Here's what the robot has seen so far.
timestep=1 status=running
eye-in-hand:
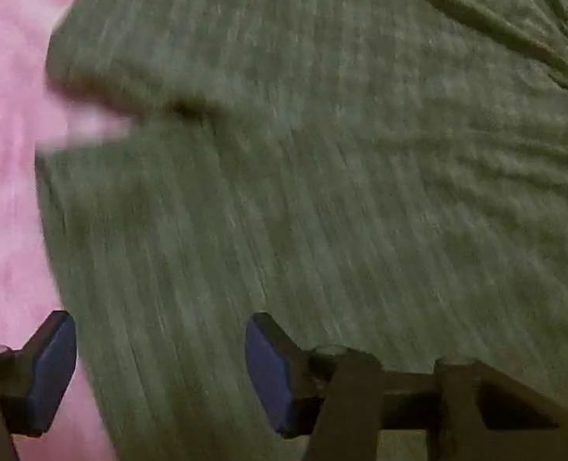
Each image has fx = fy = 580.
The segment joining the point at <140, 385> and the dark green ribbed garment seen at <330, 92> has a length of 17.6 cm.
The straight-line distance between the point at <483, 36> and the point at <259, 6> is 15.0 cm.
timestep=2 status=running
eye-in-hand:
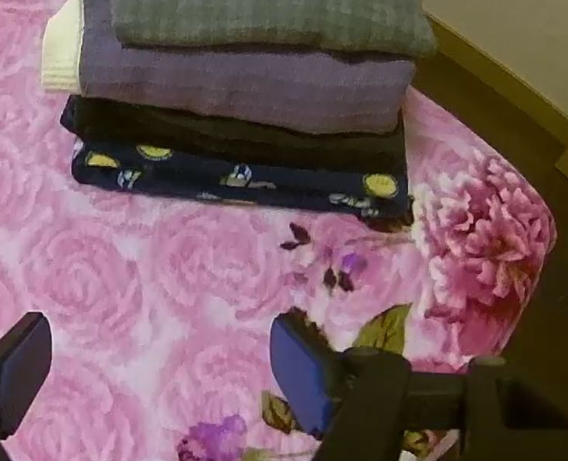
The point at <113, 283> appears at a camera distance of 48.0 cm.
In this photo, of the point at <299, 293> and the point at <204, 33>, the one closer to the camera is the point at <204, 33>.
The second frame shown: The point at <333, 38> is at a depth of 42.5 cm.
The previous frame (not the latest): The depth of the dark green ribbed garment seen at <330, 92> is 30.4 cm.
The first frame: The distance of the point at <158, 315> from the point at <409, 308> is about 12.4 cm.
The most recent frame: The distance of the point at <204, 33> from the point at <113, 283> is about 22.3 cm.
